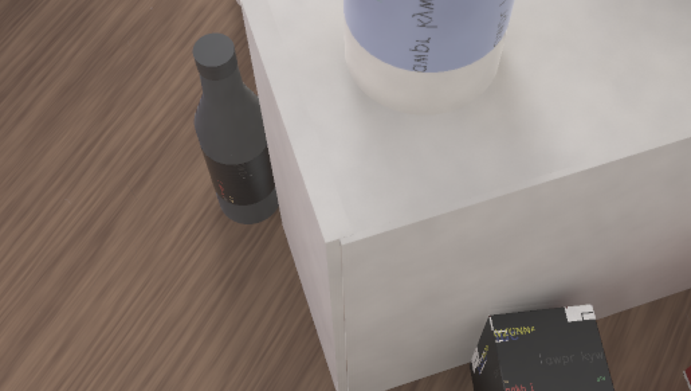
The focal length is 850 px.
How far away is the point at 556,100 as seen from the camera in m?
0.463

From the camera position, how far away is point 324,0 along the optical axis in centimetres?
49.7

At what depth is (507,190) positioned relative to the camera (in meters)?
0.438

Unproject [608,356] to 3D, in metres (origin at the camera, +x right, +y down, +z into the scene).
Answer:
(0.224, 0.137, 0.732)

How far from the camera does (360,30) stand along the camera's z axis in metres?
0.421

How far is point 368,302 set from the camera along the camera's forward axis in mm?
515

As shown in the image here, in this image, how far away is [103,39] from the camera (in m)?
0.894

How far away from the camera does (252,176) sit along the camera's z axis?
716 mm

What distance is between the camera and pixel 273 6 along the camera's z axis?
1.626 ft

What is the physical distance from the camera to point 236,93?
63.4 centimetres

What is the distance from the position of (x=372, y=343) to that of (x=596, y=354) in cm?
15.7

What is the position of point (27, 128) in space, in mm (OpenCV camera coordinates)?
(-320, -68, 845)

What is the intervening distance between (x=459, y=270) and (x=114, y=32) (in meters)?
0.541

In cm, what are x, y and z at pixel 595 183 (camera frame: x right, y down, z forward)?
(13.6, -0.7, 46.5)
